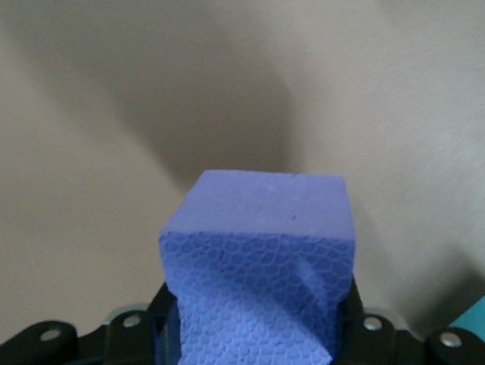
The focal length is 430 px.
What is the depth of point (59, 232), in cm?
25.3
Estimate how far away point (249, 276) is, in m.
0.129
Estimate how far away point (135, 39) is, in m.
0.215
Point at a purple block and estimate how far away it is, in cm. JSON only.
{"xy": [258, 245], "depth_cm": 12.7}
